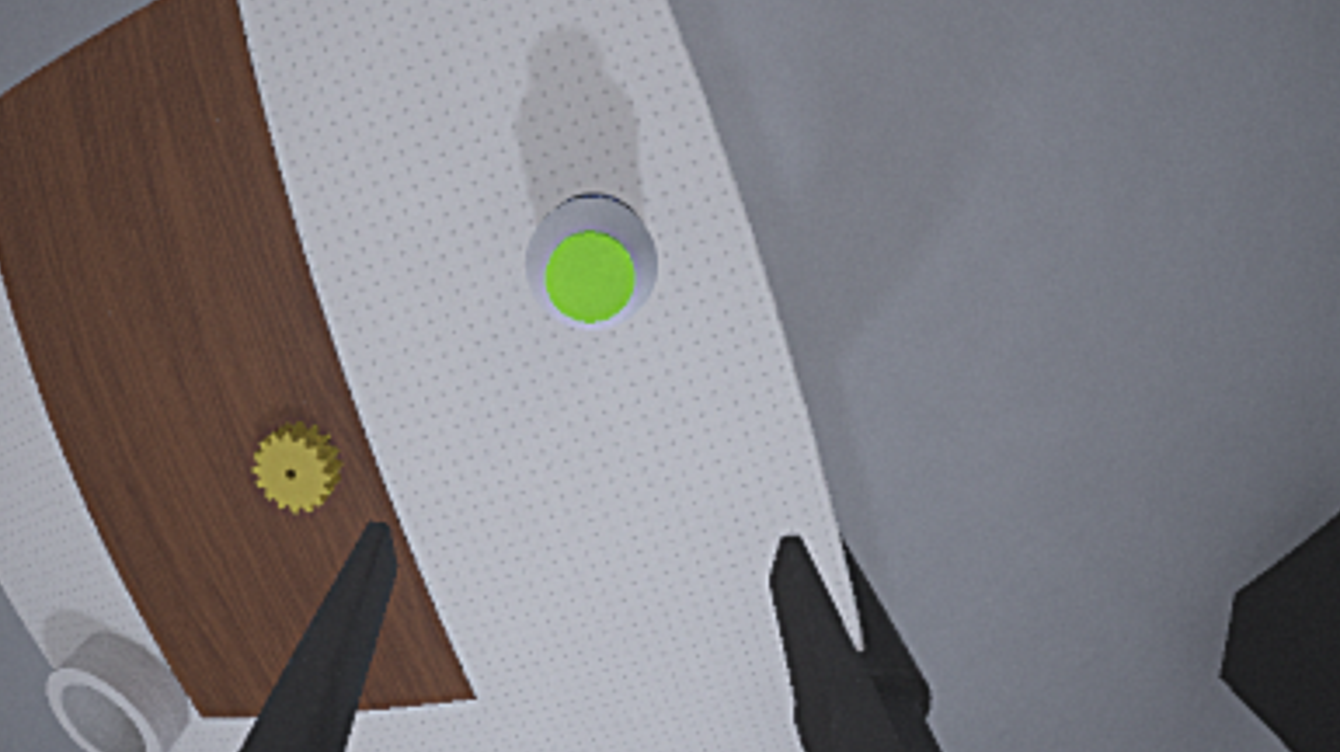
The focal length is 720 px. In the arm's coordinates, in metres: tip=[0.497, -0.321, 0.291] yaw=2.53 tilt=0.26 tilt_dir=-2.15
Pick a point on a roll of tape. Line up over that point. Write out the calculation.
Roll of tape: at (134, 691)
Where the gripper would land: (595, 326)
Offset right in the image ≈ -0.300 m
Offset up in the image ≈ -0.251 m
Image right, in the arm's axes = (cos(yaw), sin(yaw)) = (cos(2.53), sin(2.53)) = (-0.819, 0.574)
Image up, in the arm's axes = (-sin(yaw), cos(yaw)) = (-0.574, -0.819)
Move = offset right · image right + offset up · image up = -0.300 · (-0.819, 0.574) + (-0.251) · (-0.574, -0.819) = (0.390, 0.033) m
New position = tip + move = (0.497, -0.321) + (0.390, 0.033) = (0.887, -0.288) m
Length of the move = √(0.390² + 0.033²) = 0.391 m
Already lined up (within 0.02 m)? 0.391 ≥ 0.02, so no
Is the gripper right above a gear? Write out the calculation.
Gear: at (297, 468)
Where the gripper would land: (595, 326)
Offset right in the image ≈ -0.152 m
Offset up in the image ≈ -0.075 m
Image right, in the arm's axes = (cos(yaw), sin(yaw)) = (cos(2.53), sin(2.53)) = (-0.819, 0.574)
Image up, in the arm's axes = (-sin(yaw), cos(yaw)) = (-0.574, -0.819)
Move = offset right · image right + offset up · image up = -0.152 · (-0.819, 0.574) + (-0.075) · (-0.574, -0.819) = (0.168, -0.026) m
New position = tip + move = (0.497, -0.321) + (0.168, -0.026) = (0.665, -0.347) m
Length of the move = √(0.168² + (-0.026)²) = 0.170 m
Lined up (within 0.02 m)? 0.170 ≥ 0.02, so no
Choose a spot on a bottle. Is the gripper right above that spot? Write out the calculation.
Bottle: at (593, 262)
Where the gripper would land: (595, 326)
Offset right in the image ≈ -0.001 m
Offset up in the image ≈ 0.046 m
Image right, in the arm's axes = (cos(yaw), sin(yaw)) = (cos(2.53), sin(2.53)) = (-0.819, 0.574)
Image up, in the arm's axes = (-sin(yaw), cos(yaw)) = (-0.574, -0.819)
Move = offset right · image right + offset up · image up = -0.001 · (-0.819, 0.574) + 0.046 · (-0.574, -0.819) = (-0.026, -0.038) m
New position = tip + move = (0.497, -0.321) + (-0.026, -0.038) = (0.471, -0.359) m
Length of the move = √((-0.026)² + (-0.038)²) = 0.046 m
Lined up (within 0.02 m)? 0.046 ≥ 0.02, so no
